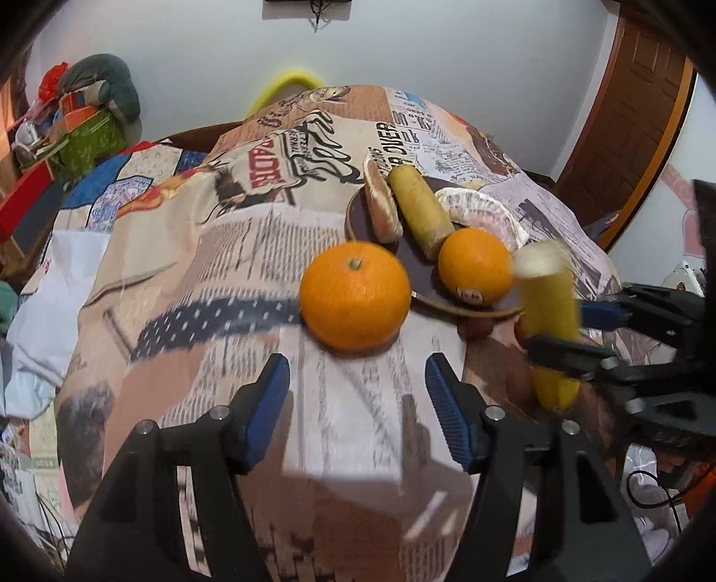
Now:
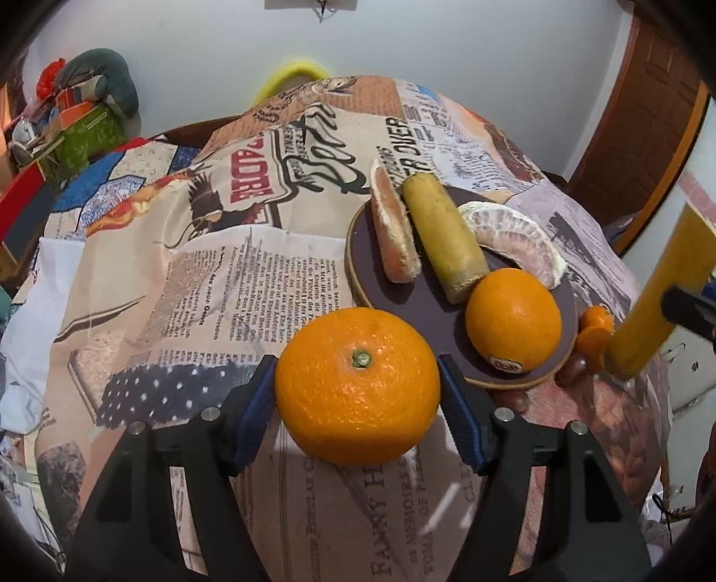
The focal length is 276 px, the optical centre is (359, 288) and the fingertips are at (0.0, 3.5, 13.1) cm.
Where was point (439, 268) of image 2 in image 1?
[416, 231]
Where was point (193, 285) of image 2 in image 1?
[226, 246]
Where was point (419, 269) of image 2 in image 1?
[401, 230]
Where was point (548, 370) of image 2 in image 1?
[508, 307]
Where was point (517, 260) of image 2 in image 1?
[484, 231]
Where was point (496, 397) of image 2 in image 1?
[465, 321]
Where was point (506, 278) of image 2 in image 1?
[468, 233]
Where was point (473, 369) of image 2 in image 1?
[445, 301]
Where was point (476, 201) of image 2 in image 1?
[450, 187]
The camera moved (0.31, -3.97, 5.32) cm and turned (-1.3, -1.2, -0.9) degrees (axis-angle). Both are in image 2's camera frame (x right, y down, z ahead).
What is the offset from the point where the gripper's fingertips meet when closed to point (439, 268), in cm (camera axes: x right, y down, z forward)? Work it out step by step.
Same point in image 1: (416, 231)
Lens distortion: small
With the camera's turn undone = (416, 231) rotated by (1.3, 1.2, 0.9) degrees = (423, 225)
Disparity in y = 225 - 268 = -43 px
Pixels from centre = 225 - 288 = -63 px
Depth = (focal length * move down - pixels from centre * move ahead) / disparity = (276 * (-3.97) - (-63) * 5.32) / (-43) = (-1095.72 - (-335.16)) / (-43) = -760.56 / (-43) = 17.7 cm
Right of the camera = (x - centre x) * depth / focal length = (439 - 359) * 17.7 / 276 = 5.1 cm
Down from the camera = (y - centre y) * depth / focal length = (268 - 288) * 17.7 / 276 = -1.3 cm
From the fingertips = (right, down, depth) - fingertips = (5.1, -1.3, 17.7) - (0.0, 3.5, 13.1) = (5.1, -4.8, 4.6) cm
If I closed now, would that point be between the fingertips? no
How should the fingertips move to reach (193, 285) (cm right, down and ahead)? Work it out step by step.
Same point in image 1: (226, 246)
Lens distortion: too large to triangulate
Depth: about 15.5 cm
Right of the camera: about -10.7 cm
Down from the camera: about -0.2 cm
From the fingertips = (right, down, depth) - fingertips = (-10.7, -0.2, 15.5) - (0.0, 3.5, 13.1) = (-10.7, -3.7, 2.4) cm
If I closed now, would that point be between the fingertips? no
